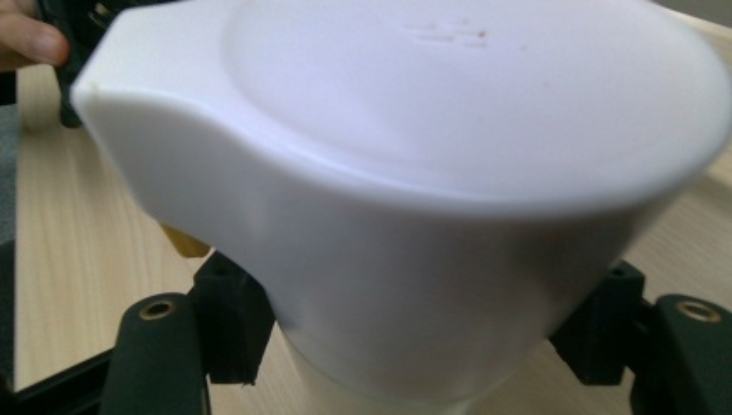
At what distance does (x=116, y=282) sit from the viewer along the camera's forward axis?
191 mm

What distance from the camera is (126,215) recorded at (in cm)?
21.8

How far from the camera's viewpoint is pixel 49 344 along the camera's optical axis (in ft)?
0.549

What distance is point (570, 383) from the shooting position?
159 millimetres

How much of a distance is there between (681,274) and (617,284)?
0.564ft

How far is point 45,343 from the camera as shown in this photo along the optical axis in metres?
0.168

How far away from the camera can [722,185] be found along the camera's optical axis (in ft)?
0.749

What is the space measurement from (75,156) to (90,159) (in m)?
0.012

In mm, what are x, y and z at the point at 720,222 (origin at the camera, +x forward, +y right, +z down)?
(212, 202, 9)

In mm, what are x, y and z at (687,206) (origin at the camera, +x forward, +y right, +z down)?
(220, 191, 0)

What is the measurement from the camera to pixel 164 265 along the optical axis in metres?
0.199

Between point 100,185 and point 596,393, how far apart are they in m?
0.285

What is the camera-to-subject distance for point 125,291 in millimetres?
188

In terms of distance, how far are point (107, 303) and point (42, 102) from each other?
0.208 metres
